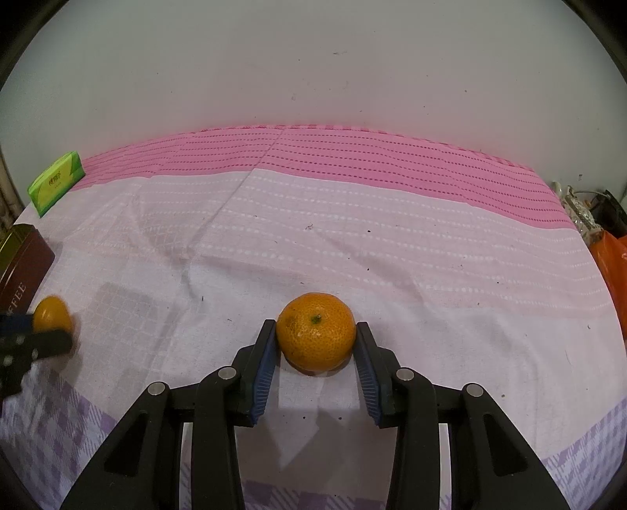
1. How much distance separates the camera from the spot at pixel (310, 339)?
Around 3.9in
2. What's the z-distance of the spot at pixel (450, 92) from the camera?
Around 9.6in
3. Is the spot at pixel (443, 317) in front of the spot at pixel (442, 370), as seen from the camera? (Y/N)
N
